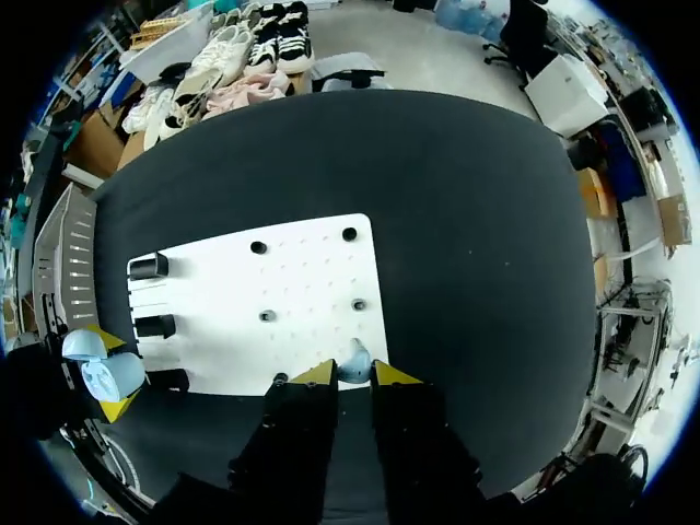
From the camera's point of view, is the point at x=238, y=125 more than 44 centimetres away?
No
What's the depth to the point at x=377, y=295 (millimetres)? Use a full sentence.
The estimated depth of the point at x=377, y=295 from the camera is 200 millimetres.
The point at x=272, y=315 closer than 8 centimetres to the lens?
No
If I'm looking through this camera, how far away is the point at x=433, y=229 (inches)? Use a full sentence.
The estimated depth of the point at x=433, y=229 from the camera is 8.4 inches.
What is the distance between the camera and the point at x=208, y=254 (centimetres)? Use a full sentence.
The point at x=208, y=254 is at a depth of 19.1 centimetres.
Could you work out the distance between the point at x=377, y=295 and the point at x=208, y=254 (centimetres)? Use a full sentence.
The Euclidean distance from the point at x=377, y=295 to the point at x=208, y=254 measures 16.7 centimetres.
